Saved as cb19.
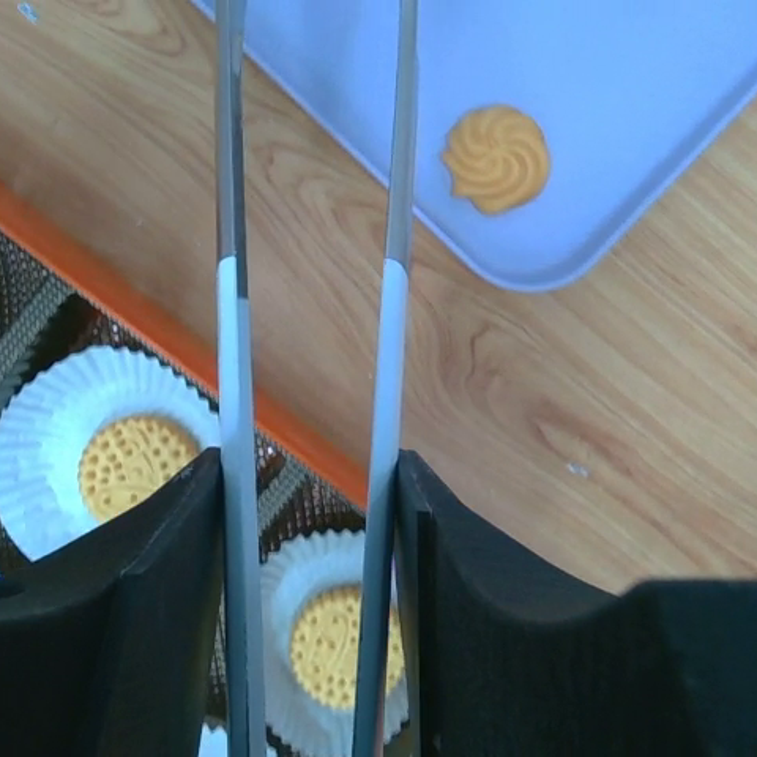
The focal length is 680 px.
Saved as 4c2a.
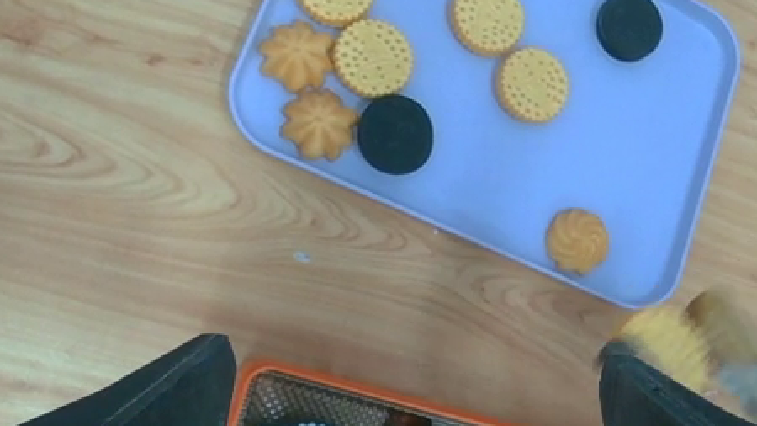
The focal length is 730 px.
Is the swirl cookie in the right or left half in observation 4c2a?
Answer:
right
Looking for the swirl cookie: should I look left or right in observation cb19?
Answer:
right
